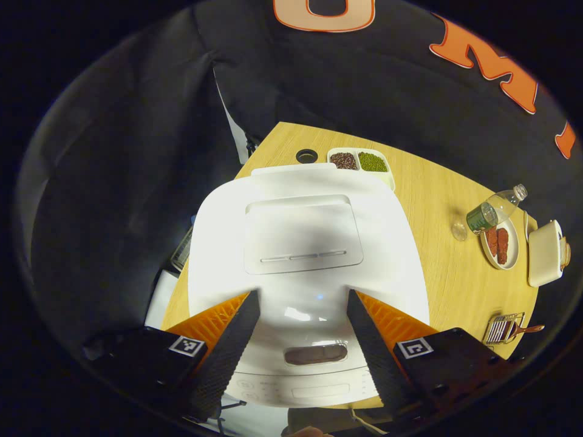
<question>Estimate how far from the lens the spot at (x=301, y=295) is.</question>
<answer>15.8 cm, roughly.</answer>
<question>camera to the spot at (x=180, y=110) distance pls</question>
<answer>The camera is 51.0 cm from the spot at (x=180, y=110).</answer>
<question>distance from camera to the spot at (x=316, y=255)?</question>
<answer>Around 17.5 cm.</answer>
